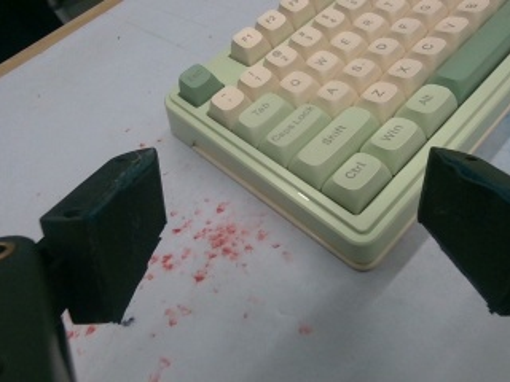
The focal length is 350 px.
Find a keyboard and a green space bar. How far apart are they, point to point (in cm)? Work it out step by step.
Keyboard: at (354, 83), depth ≈ 16.1 cm
Green space bar: at (461, 75), depth ≈ 14.9 cm
Gap across the image ≈ 4.3 cm
Depth gap = 16.1 − 14.9 = 1.2 cm
Straight-line distance = √(gap across the image² + depth gap²) = √(4.3² + 1.2²) = 4.5 cm
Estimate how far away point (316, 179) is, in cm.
13.8
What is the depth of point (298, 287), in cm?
14.1
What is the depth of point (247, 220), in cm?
16.7
